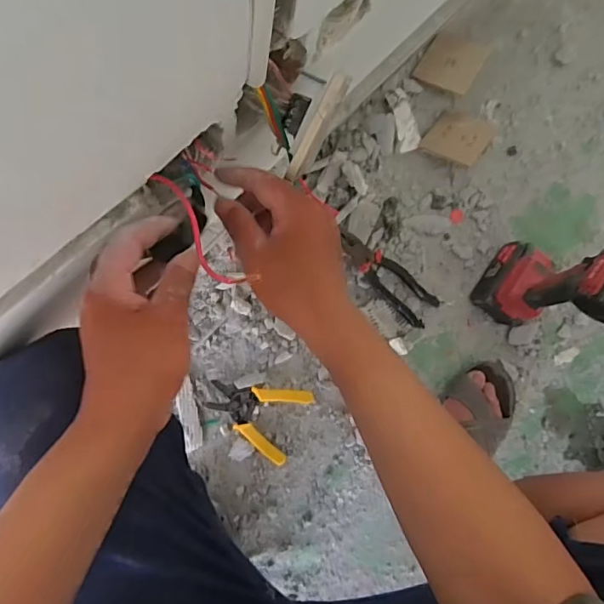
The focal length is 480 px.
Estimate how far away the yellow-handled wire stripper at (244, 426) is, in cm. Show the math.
Edge pixels: (211, 380), (284, 464)
Actual size ≈ 16.1 cm
Size in pixels = √((284 − 211)² + (464 − 380)²) = 111 px
Depth = focal length × actual size / size in pixels = 480 × 16.1 / 111 = 69.6 cm
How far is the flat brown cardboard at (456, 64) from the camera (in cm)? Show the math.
Edge pixels: (465, 38), (437, 88)
Actual size ≈ 8.7 cm
Size in pixels = √((465 − 437)² + (88 − 38)²) = 57 px
Depth = focal length × actual size / size in pixels = 480 × 8.7 / 57 = 73.3 cm
